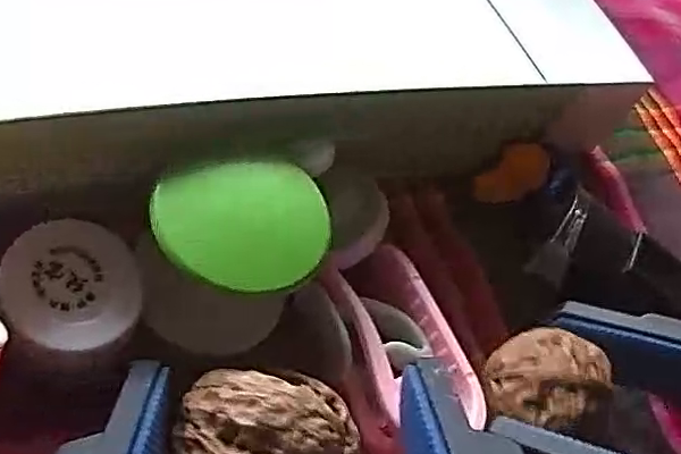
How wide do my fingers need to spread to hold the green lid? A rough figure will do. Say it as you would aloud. Three centimetres.
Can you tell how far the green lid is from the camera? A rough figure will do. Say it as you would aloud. Twelve centimetres.
